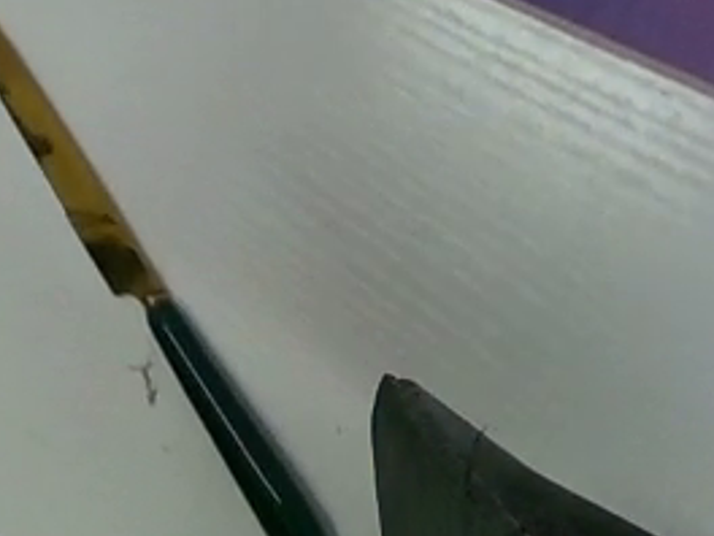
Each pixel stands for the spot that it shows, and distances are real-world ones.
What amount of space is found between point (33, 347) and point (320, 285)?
0.095 meters

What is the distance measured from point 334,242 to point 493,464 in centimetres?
16.7

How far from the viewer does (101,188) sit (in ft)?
0.997

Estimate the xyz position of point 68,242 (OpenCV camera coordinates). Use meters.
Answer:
(-0.085, -0.008, 0.307)

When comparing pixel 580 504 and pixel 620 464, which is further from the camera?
pixel 620 464

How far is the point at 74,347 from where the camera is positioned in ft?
1.000

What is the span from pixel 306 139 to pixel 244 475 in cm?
8.8

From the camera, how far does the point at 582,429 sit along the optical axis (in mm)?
251

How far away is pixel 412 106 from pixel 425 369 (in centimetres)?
6.5

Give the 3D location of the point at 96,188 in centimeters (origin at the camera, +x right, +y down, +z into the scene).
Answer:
(-7.6, -2.3, 30.4)

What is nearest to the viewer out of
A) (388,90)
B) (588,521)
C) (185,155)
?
(588,521)

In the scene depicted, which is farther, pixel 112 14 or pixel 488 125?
pixel 112 14

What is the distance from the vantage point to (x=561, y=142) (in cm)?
25.5

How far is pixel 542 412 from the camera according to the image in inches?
10.01

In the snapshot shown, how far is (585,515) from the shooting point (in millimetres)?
99

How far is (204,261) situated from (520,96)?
0.093m

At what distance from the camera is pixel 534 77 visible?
0.848 ft

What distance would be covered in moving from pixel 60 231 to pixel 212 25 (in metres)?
0.075

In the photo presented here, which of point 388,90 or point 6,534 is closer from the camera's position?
point 388,90

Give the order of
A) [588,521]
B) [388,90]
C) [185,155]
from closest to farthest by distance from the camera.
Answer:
[588,521], [388,90], [185,155]

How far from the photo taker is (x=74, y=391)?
30.4 centimetres

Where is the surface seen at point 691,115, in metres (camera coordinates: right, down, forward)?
(0.072, -0.033, 0.245)

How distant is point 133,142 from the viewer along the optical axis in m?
0.300
